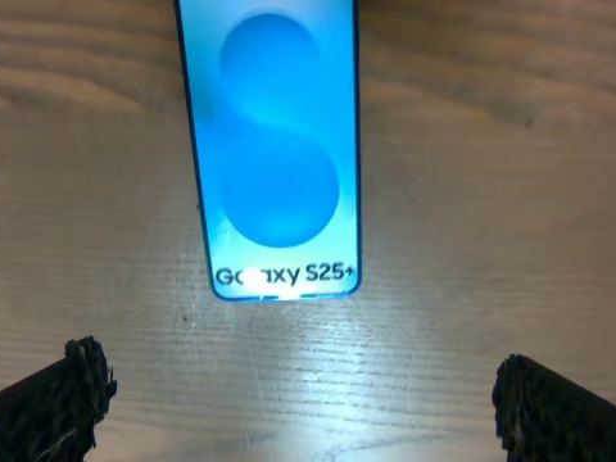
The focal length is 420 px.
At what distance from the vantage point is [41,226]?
20.3 cm

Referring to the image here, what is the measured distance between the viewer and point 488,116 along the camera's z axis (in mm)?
196

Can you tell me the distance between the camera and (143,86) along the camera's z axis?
186 mm

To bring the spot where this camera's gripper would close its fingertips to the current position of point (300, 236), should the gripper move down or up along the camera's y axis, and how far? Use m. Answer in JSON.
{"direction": "up", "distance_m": 0.031}

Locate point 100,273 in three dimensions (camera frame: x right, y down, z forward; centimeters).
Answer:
(-10.6, 2.2, 21.1)

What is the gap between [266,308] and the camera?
22.0cm

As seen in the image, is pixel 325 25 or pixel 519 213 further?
pixel 519 213

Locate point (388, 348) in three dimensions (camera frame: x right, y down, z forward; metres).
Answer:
(0.044, 0.065, 0.229)

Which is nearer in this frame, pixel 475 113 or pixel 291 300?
pixel 475 113

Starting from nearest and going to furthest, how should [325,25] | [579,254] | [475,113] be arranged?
1. [325,25]
2. [475,113]
3. [579,254]

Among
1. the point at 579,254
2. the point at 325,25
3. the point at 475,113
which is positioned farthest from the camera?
the point at 579,254

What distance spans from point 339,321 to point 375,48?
13.6cm

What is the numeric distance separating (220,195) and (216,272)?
0.127ft

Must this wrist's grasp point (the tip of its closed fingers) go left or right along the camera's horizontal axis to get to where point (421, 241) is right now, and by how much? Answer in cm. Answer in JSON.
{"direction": "right", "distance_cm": 6.0}

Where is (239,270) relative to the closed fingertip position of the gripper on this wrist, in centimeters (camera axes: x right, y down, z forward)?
(-3.1, -1.5, 10.9)

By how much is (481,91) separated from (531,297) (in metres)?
0.112

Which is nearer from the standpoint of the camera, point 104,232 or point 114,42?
point 114,42

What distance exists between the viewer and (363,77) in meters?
0.189

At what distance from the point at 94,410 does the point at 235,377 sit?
143 millimetres

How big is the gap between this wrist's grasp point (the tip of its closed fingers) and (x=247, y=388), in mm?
152

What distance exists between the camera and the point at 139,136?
19.2 cm

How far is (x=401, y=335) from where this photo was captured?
0.746 feet

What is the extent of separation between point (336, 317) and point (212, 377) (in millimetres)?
78

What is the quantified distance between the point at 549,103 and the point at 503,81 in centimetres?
2.5

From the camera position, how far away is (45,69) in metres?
0.183

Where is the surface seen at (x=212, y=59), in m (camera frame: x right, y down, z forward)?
(-0.041, -0.073, 0.176)

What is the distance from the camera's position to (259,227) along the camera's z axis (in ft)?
0.650
